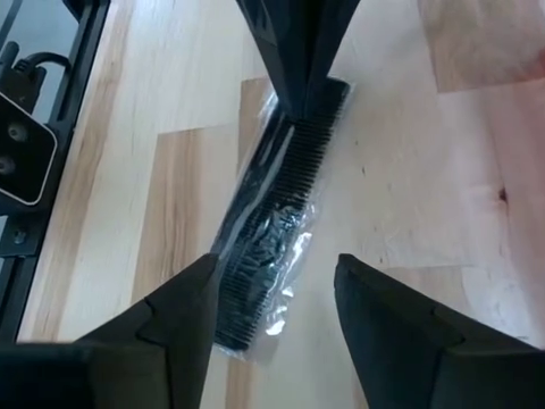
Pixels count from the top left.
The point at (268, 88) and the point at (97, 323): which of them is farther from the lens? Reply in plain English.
The point at (268, 88) is deeper.
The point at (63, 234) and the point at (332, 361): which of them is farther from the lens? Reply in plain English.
The point at (63, 234) is deeper.
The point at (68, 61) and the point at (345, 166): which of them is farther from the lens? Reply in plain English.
The point at (68, 61) is deeper.
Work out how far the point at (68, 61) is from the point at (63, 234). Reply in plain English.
About 4.9 inches, straight-line.
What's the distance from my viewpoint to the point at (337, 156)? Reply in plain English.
6.1 inches.
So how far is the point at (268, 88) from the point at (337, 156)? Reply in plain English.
It's about 2.1 inches.
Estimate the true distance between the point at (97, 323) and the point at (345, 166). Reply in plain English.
Just about 4.8 inches.
